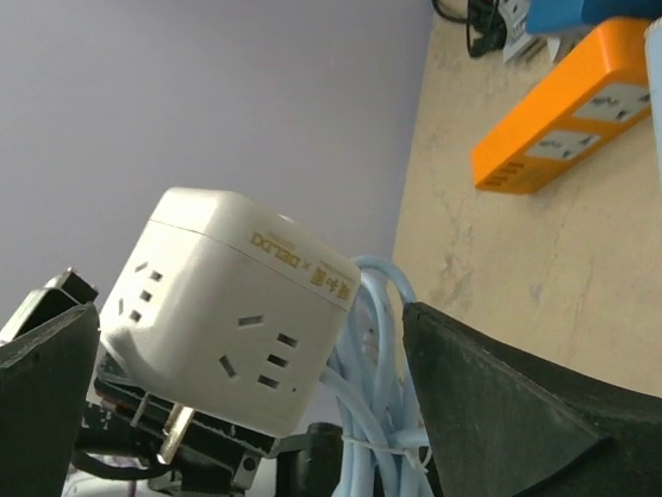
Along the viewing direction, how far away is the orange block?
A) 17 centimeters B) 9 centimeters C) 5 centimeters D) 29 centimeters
D)
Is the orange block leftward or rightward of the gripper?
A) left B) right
B)
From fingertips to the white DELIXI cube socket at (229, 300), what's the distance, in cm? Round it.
1 centimeter
